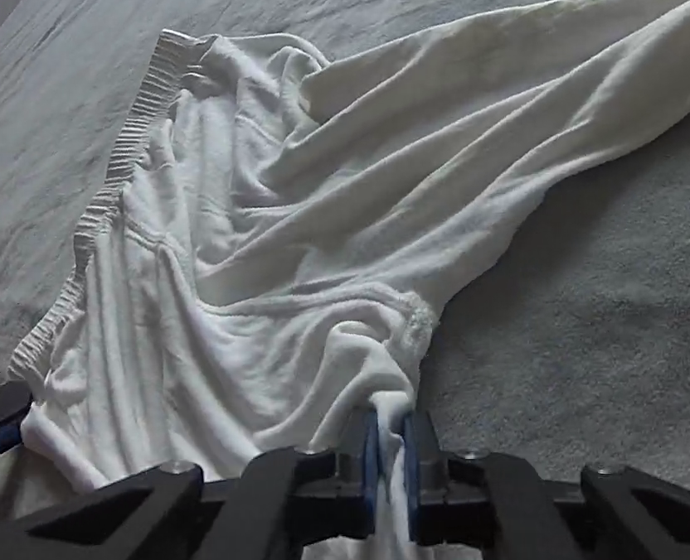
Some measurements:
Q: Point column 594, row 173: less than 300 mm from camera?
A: yes
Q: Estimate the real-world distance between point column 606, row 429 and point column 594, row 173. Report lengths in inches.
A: Best guess: 3.2 in.
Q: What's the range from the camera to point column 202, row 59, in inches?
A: That's 13.6 in.
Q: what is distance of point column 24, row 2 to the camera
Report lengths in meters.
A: Looks like 1.041 m.
